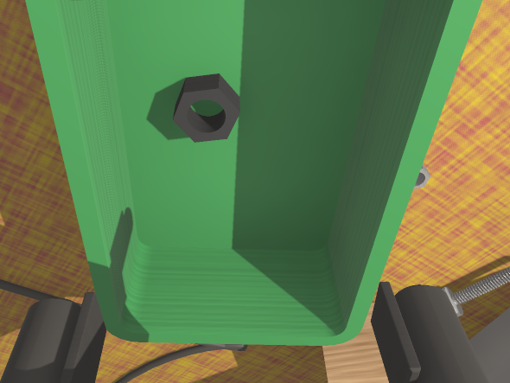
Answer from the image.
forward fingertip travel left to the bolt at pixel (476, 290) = 7.9 centimeters.
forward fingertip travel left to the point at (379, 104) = 6.4 centimeters.
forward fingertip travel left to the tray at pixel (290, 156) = 8.3 centimeters.
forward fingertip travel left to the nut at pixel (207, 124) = 7.8 centimeters.
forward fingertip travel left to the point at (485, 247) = 8.7 centimeters.
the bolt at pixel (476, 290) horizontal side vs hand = Right.
